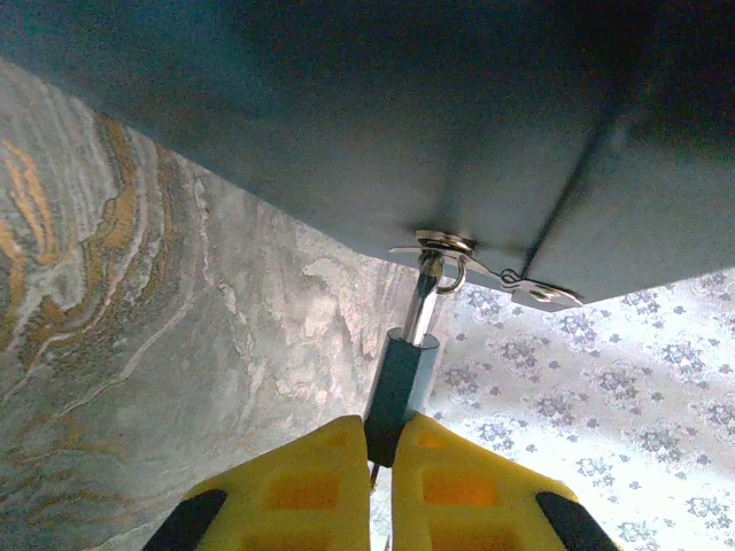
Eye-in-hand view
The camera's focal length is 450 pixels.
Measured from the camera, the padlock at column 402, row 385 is 0.088m away.
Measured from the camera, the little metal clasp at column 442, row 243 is 0.086m away.
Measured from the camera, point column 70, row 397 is 0.068m away.
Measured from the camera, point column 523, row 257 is 0.085m away.
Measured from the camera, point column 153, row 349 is 0.083m away.
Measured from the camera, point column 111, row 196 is 0.065m away.
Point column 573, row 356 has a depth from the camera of 0.583m.
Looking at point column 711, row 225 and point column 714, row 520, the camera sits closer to point column 711, row 225.
